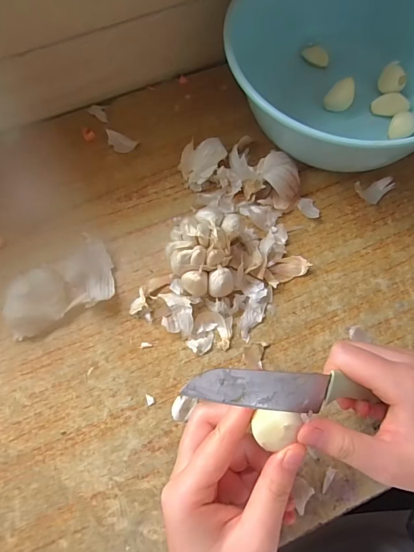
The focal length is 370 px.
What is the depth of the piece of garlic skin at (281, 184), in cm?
30.8
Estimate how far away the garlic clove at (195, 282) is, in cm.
27.5
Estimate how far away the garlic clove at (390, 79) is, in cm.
32.5
